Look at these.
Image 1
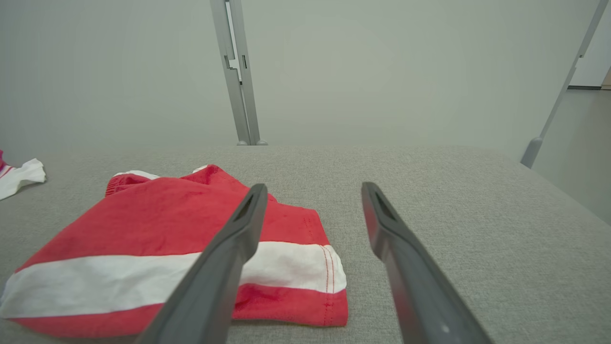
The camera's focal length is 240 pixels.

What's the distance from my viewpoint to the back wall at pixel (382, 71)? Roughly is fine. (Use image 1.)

Its depth is about 67 centimeters.

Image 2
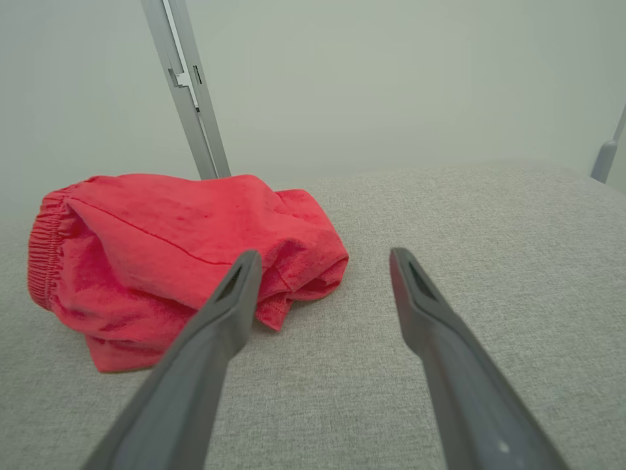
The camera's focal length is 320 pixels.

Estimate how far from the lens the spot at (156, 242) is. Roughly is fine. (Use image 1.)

Approximately 18 centimeters.

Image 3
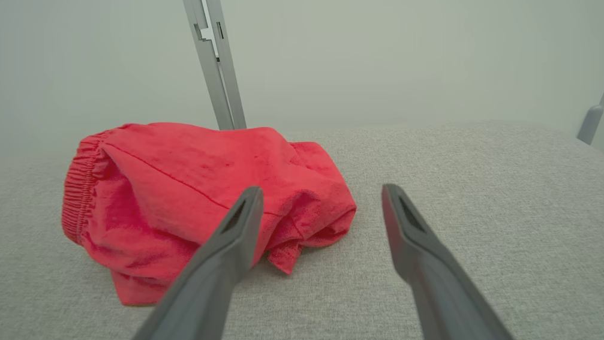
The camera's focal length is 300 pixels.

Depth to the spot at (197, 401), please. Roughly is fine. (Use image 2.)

Estimated at 6 centimeters.

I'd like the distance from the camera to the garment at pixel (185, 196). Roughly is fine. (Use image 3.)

Estimated at 20 centimeters.

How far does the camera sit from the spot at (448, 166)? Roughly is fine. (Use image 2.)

Looks like 45 centimeters.

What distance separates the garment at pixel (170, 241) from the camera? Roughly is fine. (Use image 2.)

Depth: 20 centimeters.

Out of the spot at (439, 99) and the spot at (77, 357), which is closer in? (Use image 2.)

The spot at (77, 357), I think.

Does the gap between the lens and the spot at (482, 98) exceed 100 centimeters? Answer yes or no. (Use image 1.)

No.

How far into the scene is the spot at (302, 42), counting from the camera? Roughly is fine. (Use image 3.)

The spot at (302, 42) sits about 68 centimeters away.

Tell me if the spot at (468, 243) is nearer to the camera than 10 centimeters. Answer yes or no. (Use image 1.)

No.

